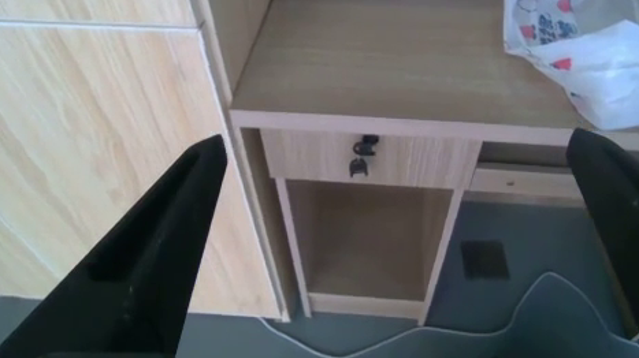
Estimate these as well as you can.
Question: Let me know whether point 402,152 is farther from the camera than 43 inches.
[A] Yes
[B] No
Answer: [B]

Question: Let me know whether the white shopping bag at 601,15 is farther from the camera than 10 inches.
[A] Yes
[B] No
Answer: [A]

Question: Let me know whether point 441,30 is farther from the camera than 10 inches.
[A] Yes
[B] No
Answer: [A]

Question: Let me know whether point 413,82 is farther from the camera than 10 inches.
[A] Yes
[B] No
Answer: [A]

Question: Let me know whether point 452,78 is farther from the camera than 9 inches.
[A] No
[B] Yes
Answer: [B]

